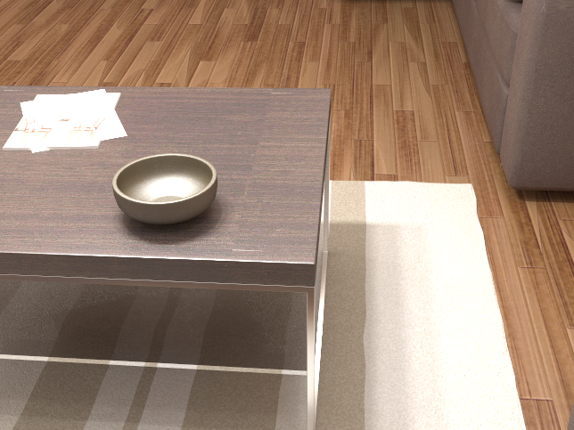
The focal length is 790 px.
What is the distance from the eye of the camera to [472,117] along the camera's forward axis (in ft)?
11.1

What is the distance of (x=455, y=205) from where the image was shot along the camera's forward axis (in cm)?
275

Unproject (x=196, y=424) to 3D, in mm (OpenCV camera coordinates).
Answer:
(-221, 511, 1898)

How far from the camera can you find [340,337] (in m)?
2.17

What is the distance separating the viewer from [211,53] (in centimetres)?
410

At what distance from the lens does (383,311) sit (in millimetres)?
2272

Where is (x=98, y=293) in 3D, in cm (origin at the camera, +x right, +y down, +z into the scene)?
(-46, 19, 192)

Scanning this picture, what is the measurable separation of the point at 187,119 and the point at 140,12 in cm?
286

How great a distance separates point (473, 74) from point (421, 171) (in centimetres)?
84

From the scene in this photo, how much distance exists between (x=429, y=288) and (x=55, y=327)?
1.10 m

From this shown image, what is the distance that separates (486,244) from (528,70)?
0.55 metres

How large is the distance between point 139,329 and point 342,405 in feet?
1.78

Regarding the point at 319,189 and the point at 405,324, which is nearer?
the point at 319,189

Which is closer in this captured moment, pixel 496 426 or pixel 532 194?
pixel 496 426

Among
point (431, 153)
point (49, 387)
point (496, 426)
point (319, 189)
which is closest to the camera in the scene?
point (319, 189)

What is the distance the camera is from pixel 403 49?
13.4 ft

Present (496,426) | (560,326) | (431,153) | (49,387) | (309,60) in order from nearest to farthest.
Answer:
(496,426), (49,387), (560,326), (431,153), (309,60)

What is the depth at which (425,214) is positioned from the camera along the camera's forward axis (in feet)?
8.90

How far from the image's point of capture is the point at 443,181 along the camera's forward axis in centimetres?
292

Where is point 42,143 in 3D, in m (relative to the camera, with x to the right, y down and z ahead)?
(-0.61, -0.18, 1.96)

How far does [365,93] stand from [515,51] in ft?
3.26

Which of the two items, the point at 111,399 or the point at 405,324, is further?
the point at 405,324

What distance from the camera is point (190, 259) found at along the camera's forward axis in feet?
5.03
